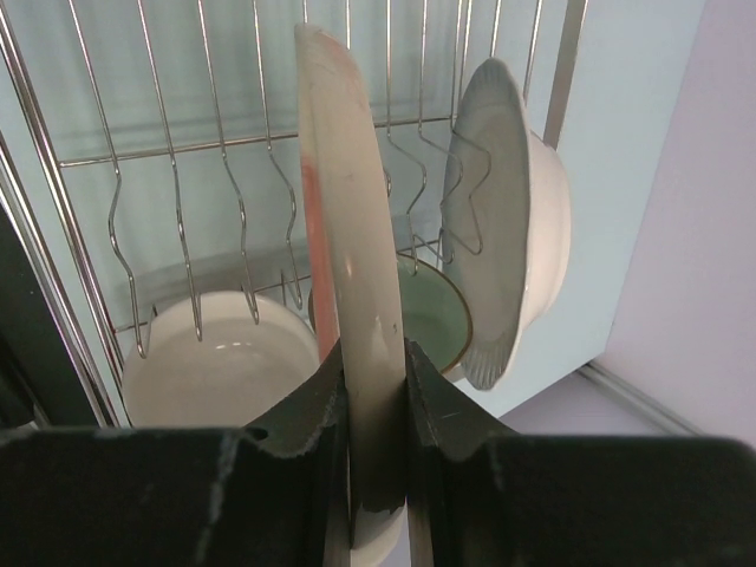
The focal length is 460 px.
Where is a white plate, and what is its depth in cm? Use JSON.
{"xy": [347, 160], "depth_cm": 10.4}
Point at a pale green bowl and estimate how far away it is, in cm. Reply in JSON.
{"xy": [437, 319], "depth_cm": 36.6}
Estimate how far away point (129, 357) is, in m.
0.273
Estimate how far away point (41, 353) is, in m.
0.303
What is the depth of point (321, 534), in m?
0.064
